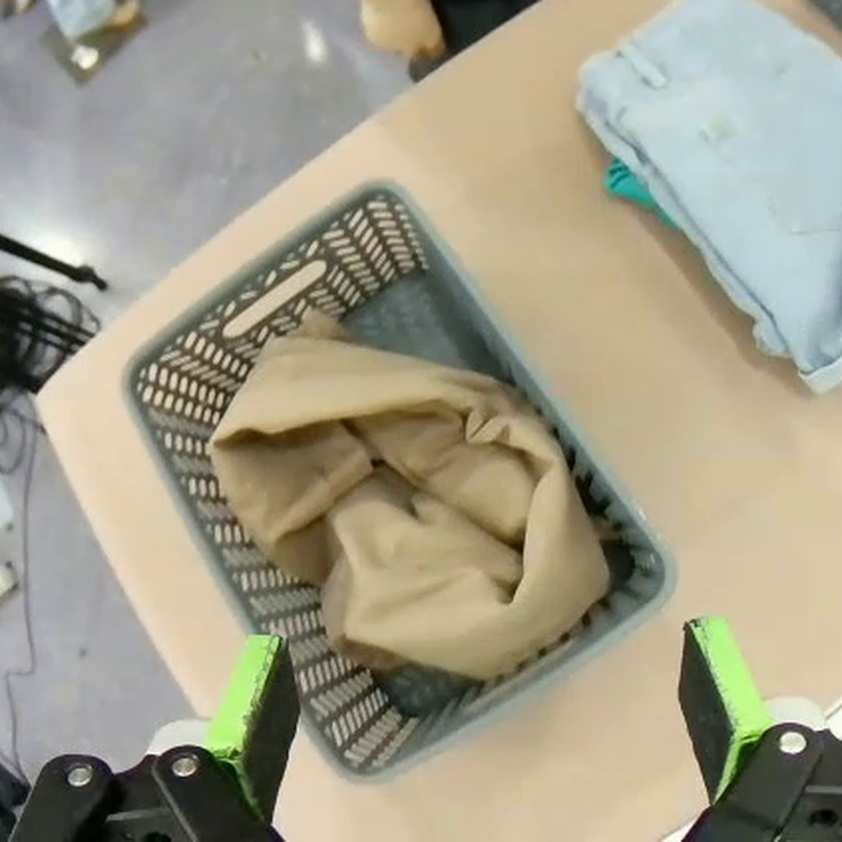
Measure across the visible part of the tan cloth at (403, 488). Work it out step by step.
True span ~ 25.7 cm
Edges: (287, 337), (529, 653)
Span in the image = sqrt((529 - 287)**2 + (653 - 337)**2) = 398 px
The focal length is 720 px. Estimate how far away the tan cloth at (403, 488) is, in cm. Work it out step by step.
Distance = focal length * true span / span in the image = 720 * 25.7 / 398 = 46.5 cm
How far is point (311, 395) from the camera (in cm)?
42.9
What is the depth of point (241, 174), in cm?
160.2
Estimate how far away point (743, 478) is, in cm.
47.7
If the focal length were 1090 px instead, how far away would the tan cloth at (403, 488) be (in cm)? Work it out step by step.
Distance = focal length * true span / span in the image = 1090 * 25.7 / 398 = 70.4 cm
